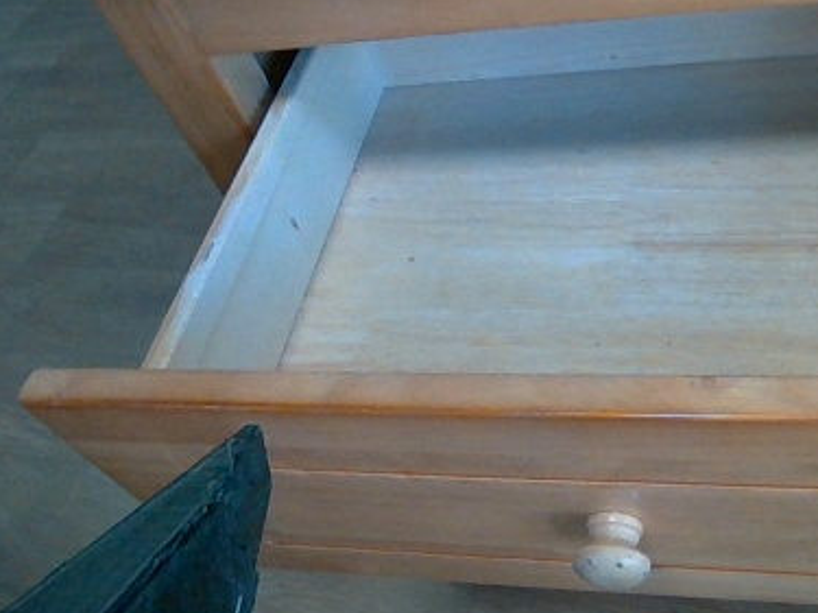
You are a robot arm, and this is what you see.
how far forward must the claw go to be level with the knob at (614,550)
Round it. 11 centimetres
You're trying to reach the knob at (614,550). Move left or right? right
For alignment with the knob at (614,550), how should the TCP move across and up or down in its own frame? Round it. right: 2 centimetres / down: 14 centimetres
